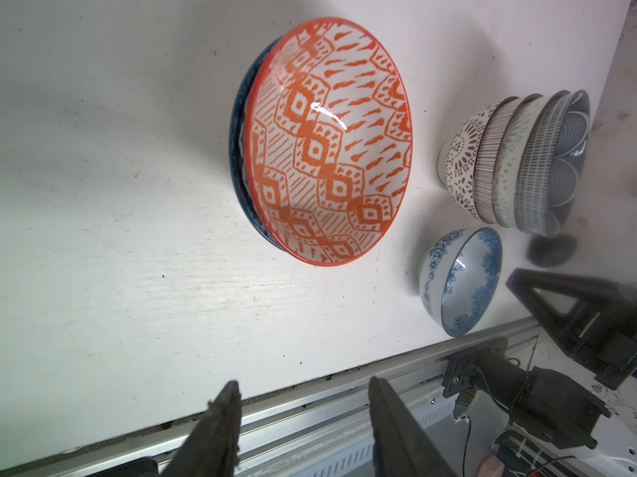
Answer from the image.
Pointing the fingers straight at the dark blue bowl at [240, 102] calls for a shift of 3.1 cm left and 8.1 cm up.
The left-right offset of the orange geometric bowl at [329, 138] with respect to the end effector is 1.4 cm right.
With respect to the gripper tips, the lateral displacement of the blue patterned bowl at [475, 268] is 20.7 cm right.
